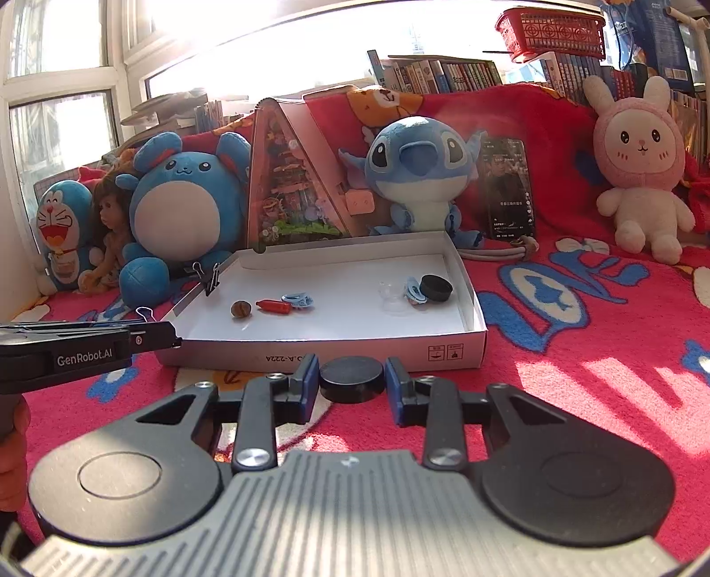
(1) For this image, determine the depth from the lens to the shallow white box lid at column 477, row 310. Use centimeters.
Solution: 25.3 cm
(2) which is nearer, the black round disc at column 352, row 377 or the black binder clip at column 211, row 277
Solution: The black round disc
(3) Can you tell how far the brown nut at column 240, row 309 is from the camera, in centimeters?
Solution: 34.2 cm
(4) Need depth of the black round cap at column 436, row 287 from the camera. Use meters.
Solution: 0.328 m
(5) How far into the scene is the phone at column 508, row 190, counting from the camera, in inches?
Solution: 17.8 in
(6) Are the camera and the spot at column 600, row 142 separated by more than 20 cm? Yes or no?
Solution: Yes
